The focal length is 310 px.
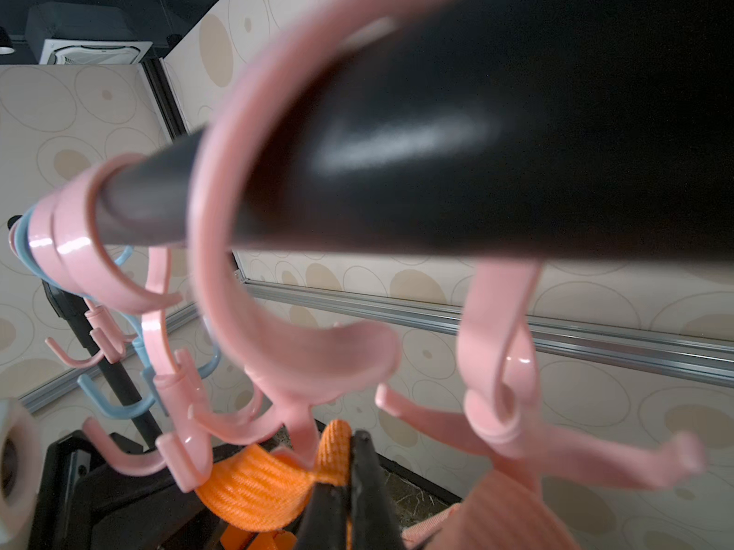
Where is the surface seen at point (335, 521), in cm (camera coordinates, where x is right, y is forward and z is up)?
(-0.7, 6.4, -4.7)

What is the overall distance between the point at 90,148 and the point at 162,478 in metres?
0.725

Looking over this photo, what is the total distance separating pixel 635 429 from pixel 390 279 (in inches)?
14.54

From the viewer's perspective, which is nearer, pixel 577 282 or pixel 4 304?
pixel 577 282

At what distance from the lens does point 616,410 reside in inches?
16.56

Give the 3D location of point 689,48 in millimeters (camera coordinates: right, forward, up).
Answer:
(40, 41, 27)

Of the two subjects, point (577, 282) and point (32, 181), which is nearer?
point (577, 282)

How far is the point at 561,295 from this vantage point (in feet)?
1.292

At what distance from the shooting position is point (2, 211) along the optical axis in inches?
19.74

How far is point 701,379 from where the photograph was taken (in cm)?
32.4

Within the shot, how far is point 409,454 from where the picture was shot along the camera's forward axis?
0.738 m

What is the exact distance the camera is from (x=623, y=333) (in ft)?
1.189

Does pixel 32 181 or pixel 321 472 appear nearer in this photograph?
pixel 321 472

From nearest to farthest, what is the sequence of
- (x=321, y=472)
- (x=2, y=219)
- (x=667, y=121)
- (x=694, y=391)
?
(x=667, y=121) < (x=321, y=472) < (x=694, y=391) < (x=2, y=219)

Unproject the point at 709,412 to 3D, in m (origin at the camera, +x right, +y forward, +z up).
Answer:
(0.370, 0.361, -0.139)

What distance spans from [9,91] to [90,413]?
58.1cm

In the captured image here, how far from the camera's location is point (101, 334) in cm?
22.6

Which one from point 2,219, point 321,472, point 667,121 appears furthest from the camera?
point 2,219

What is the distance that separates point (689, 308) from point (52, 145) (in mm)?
974

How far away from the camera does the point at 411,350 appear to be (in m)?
0.592

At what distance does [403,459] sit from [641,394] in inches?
20.43

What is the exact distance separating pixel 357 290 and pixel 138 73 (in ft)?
2.157

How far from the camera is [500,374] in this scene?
6.2 centimetres
